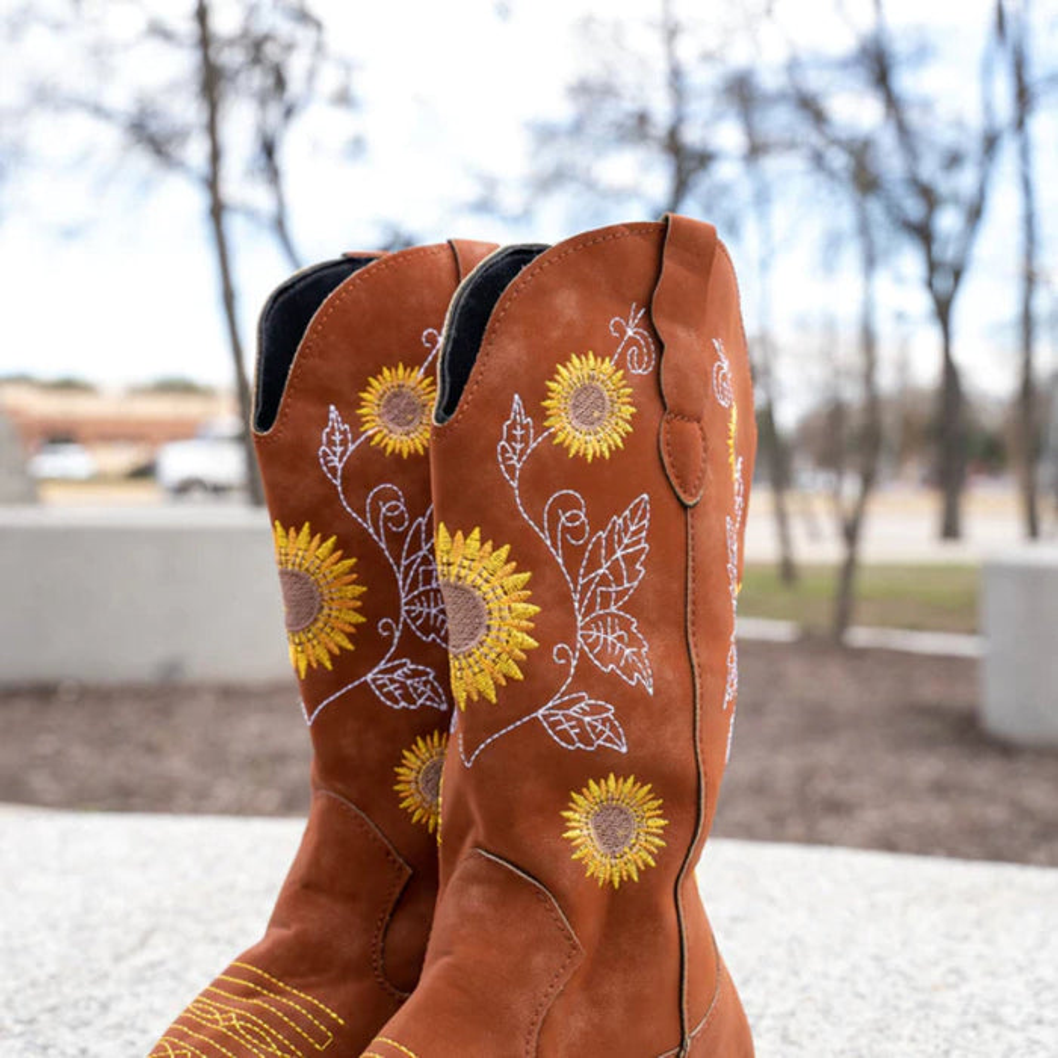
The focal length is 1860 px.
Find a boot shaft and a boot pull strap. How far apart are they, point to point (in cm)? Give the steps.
Boot shaft: at (358, 505), depth: about 75.4 cm
Boot pull strap: at (683, 349), depth: about 70.1 cm
Offset across the image: about 14.0 cm
Depth offset = 75.4 - 70.1 = 5.3 cm
Distance = sqrt(offset across the image^2 + depth offset^2) = sqrt(14.0^2 + 5.3^2) = 15.0 cm
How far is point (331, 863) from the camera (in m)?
0.756
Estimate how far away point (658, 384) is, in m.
0.696
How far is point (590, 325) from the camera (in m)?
0.692
